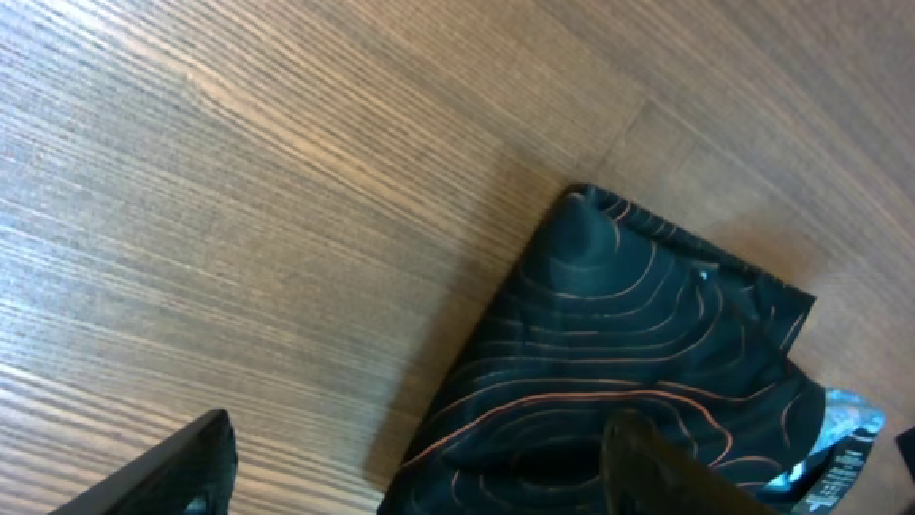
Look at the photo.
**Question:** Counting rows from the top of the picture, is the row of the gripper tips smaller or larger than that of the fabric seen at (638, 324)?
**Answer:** larger

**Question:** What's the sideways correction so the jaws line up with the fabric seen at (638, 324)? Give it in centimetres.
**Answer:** right: 11.0 centimetres

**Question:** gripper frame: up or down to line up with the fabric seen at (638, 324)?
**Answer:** down

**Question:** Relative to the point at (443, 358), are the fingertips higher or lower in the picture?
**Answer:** lower

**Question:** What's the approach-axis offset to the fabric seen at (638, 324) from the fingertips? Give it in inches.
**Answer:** approximately 5.8 inches

